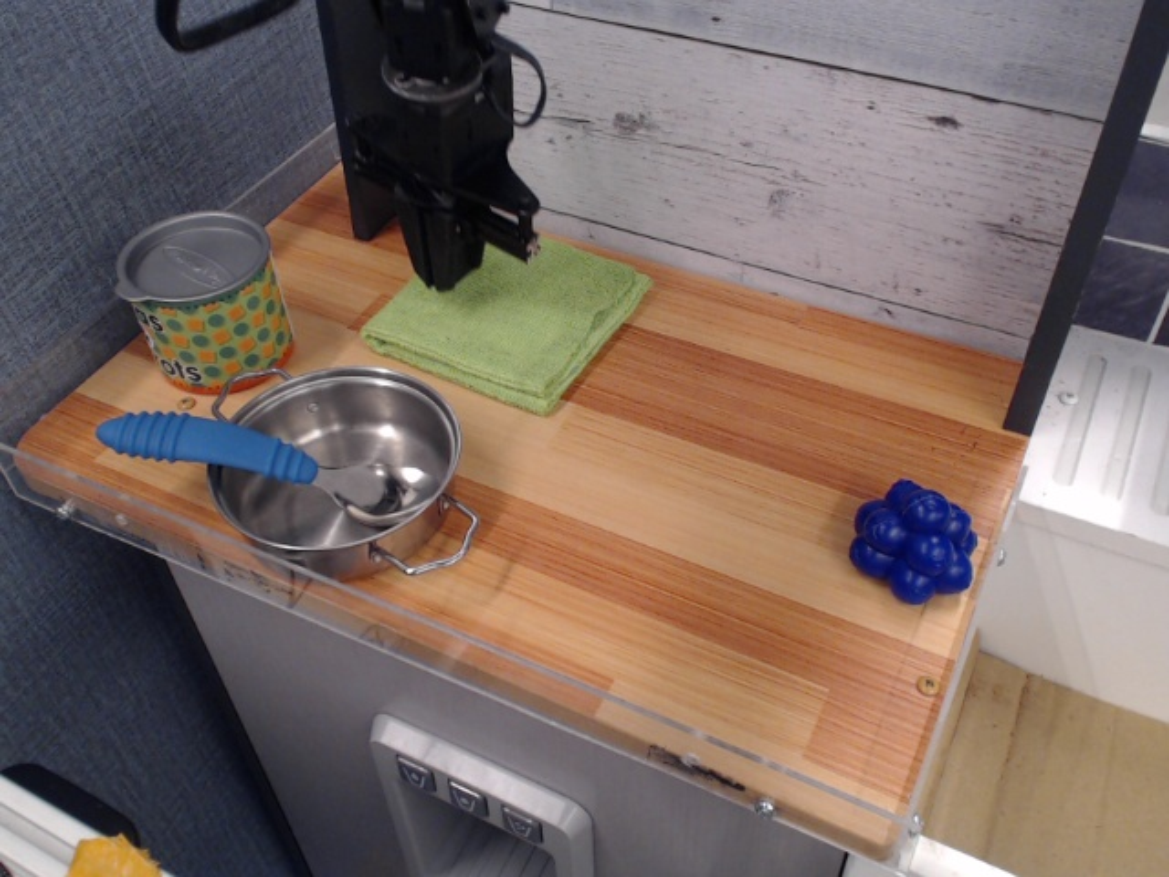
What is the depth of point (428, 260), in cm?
52.5
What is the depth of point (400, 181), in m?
0.497
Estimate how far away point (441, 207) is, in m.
0.492
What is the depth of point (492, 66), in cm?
45.9
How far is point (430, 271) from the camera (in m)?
0.531
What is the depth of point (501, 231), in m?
0.485
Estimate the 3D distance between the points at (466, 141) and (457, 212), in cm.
3.2
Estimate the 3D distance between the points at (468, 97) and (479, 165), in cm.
3.4
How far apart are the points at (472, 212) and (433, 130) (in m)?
0.044
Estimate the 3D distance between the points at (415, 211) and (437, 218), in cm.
1.4
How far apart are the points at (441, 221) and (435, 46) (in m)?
0.083
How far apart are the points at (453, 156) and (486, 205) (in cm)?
3.3
